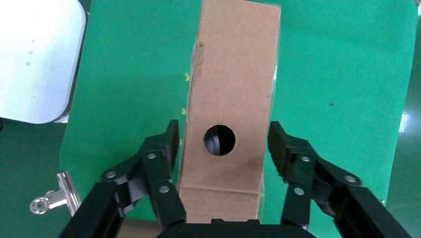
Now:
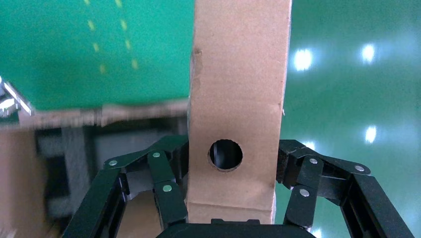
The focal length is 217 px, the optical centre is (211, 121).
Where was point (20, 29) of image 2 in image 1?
[99, 107]
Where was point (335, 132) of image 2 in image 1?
out of view
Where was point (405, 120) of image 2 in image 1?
out of view
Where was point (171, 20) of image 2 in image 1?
[287, 121]
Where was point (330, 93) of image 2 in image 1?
out of view
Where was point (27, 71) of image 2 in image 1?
[90, 158]
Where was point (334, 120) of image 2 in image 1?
out of view
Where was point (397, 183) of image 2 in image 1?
out of view
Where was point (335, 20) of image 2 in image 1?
out of view
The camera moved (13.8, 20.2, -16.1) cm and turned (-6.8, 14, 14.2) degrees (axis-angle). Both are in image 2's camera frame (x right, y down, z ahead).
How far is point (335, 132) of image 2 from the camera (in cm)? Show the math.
Match in image 1: out of view, so can't triangulate
Depth by eye ≈ 73.7 cm
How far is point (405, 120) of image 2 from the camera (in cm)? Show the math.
Match in image 1: out of view, so can't triangulate
Depth by eye ≈ 79.6 cm
